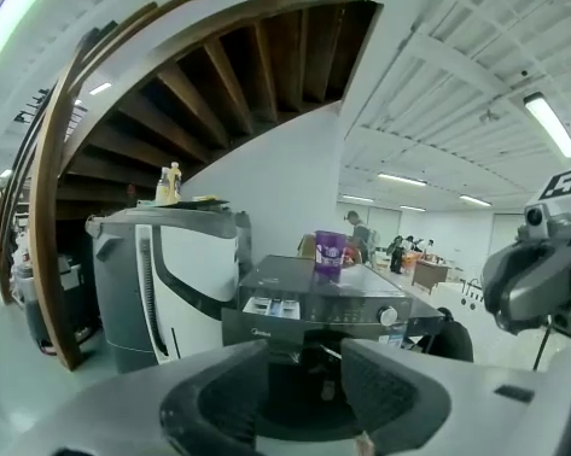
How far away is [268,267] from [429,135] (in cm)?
305.4

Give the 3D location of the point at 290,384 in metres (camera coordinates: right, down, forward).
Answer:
(0.005, 0.558, 0.514)

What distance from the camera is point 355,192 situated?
512.5 cm

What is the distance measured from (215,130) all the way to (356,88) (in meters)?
1.378

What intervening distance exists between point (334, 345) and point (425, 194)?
19.551ft

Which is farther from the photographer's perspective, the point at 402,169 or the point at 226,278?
the point at 402,169

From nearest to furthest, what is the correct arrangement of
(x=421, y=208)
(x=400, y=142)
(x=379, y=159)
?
(x=400, y=142), (x=379, y=159), (x=421, y=208)

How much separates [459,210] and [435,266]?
2.753m

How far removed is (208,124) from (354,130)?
2210 mm

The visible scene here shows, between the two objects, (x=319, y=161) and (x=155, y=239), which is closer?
(x=155, y=239)

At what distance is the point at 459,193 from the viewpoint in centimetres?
383.9

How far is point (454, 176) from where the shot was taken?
119.65 inches

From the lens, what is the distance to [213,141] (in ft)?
5.774

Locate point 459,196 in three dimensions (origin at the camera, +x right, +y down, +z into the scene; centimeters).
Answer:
(493.0, -107.5, 388.8)

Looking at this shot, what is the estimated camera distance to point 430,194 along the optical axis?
14.844 ft

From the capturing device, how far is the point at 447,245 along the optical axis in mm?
4544

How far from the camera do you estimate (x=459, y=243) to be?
4.203 m

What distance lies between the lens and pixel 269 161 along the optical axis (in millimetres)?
1962

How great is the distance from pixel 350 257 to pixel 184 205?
1.057 metres

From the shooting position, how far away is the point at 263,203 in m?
1.956

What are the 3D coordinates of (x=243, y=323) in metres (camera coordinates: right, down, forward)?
(-0.107, 0.231, 0.402)

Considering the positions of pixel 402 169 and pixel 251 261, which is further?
pixel 402 169

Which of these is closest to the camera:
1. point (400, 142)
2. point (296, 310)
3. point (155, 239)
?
point (296, 310)
